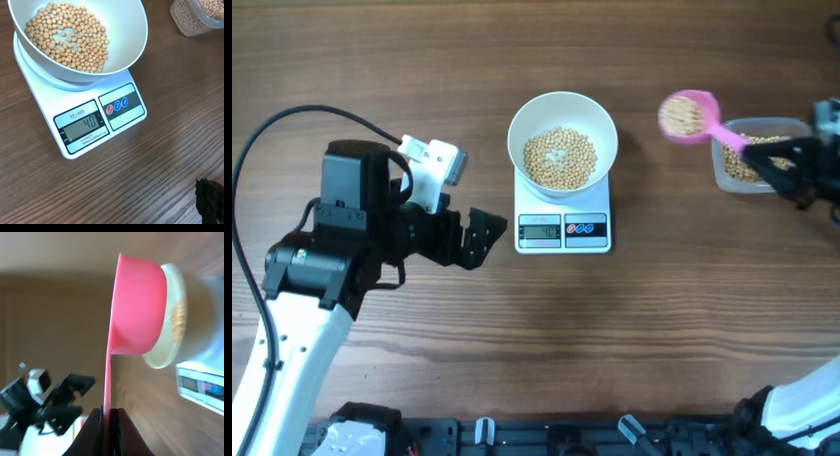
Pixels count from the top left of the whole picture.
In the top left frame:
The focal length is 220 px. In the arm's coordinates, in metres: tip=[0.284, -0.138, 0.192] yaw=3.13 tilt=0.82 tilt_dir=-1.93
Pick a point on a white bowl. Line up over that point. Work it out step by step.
White bowl: pixel (79, 30)
Spot straight below the gripper: (43, 182)
Error right in the picture ≈ 0.028 m
Error up in the picture ≈ 0.202 m
Picture right, in the arm's axes = (cos(yaw), sin(yaw)) = (cos(3.13), sin(3.13)) = (-1.000, 0.012)
Picture up, in the arm's axes = (-sin(yaw), cos(yaw)) = (-0.012, -1.000)
Move = error right × picture right + error up × picture up = 0.028 × (-1.000, 0.012) + 0.202 × (-0.012, -1.000) = (-0.030, -0.202) m
Target = tip + move = (0.284, -0.138) + (-0.030, -0.202) = (0.254, -0.340) m
Length of the move = √((-0.030)² + (-0.202)²) = 0.204 m
Lined up to begin with (within 0.02 m)? 0.204 ≥ 0.02, so no
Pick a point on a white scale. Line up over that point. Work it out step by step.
White scale: pixel (93, 121)
Spot straight below the gripper: (43, 182)
Error right in the picture ≈ 0.061 m
Error up in the picture ≈ 0.082 m
Picture right, in the arm's axes = (cos(yaw), sin(yaw)) = (cos(3.13), sin(3.13)) = (-1.000, 0.012)
Picture up, in the arm's axes = (-sin(yaw), cos(yaw)) = (-0.012, -1.000)
Move = error right × picture right + error up × picture up = 0.061 × (-1.000, 0.012) + 0.082 × (-0.012, -1.000) = (-0.062, -0.081) m
Target = tip + move = (0.284, -0.138) + (-0.062, -0.081) = (0.222, -0.219) m
Length of the move = √((-0.062)² + (-0.081)²) = 0.102 m
Lined up to begin with (within 0.02 m)? 0.102 ≥ 0.02, so no
